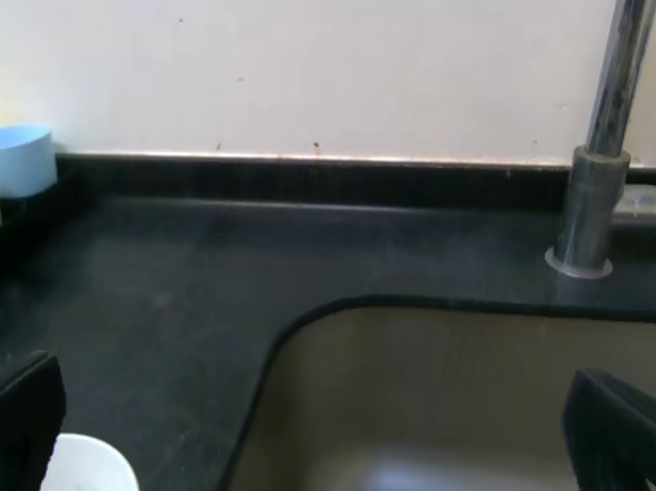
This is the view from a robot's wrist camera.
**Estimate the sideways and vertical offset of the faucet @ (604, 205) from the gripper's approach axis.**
right 20.6 centimetres, down 10.1 centimetres

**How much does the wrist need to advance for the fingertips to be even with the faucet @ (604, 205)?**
roughly 27.4 centimetres

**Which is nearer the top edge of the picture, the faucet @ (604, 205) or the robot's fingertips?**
the faucet @ (604, 205)

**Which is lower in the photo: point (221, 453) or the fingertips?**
point (221, 453)

